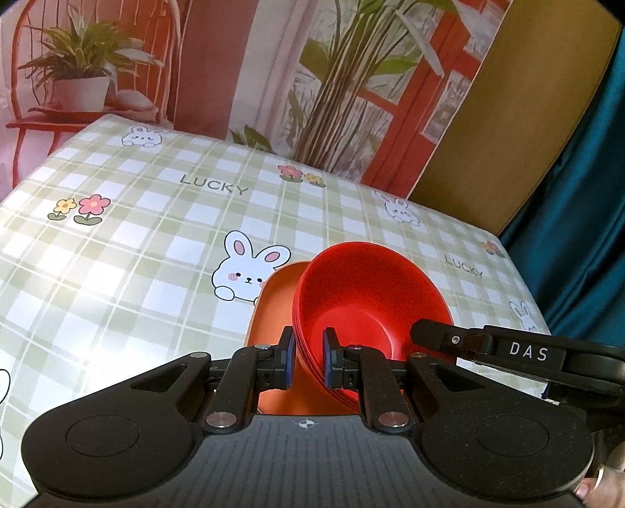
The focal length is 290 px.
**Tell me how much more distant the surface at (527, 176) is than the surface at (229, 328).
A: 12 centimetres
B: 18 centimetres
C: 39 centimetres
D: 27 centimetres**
D: 27 centimetres

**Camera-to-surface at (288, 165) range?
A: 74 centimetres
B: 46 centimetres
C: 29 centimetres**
B: 46 centimetres

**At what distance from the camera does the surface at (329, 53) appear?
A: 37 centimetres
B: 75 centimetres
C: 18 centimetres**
A: 37 centimetres

